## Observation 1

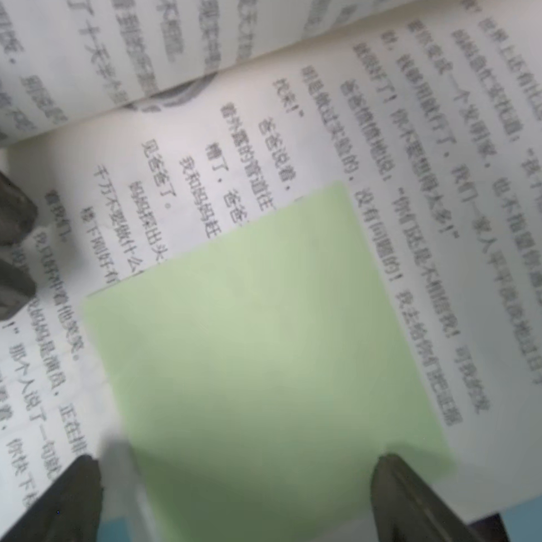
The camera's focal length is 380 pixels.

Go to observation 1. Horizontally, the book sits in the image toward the right.
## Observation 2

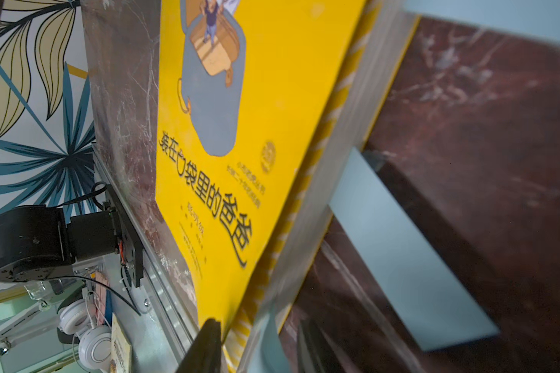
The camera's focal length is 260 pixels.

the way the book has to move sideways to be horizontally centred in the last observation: right.
